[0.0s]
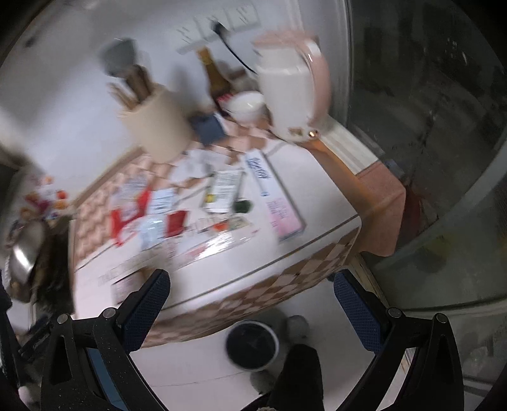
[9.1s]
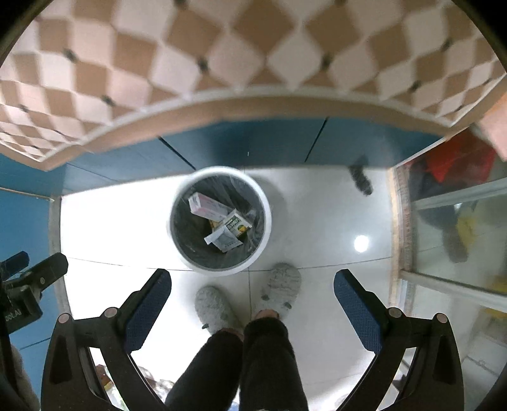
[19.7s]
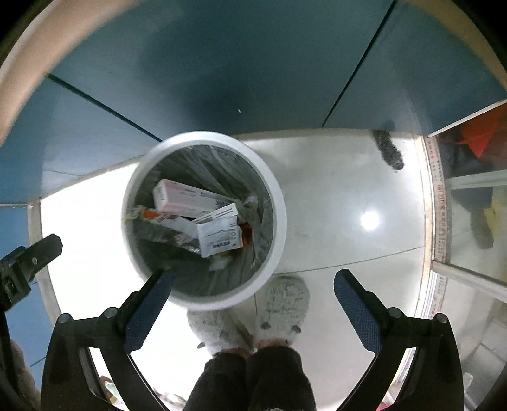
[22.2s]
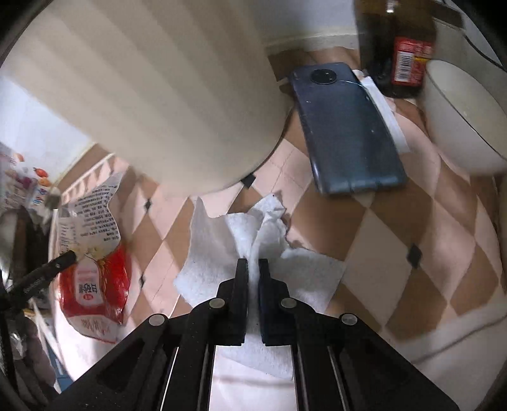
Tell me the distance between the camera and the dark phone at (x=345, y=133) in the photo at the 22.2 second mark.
14.5 cm
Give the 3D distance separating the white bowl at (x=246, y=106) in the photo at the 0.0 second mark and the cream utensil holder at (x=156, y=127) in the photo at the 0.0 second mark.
24.9 cm
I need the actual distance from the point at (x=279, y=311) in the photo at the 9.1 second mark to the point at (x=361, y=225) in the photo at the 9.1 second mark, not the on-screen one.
44.6 cm
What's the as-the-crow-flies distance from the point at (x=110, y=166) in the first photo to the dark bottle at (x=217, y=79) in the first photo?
50.7 cm
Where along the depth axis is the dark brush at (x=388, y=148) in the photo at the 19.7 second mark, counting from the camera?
45.0 cm
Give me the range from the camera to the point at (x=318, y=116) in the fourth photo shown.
15.7 cm
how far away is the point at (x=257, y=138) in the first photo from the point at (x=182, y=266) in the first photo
35.5 cm
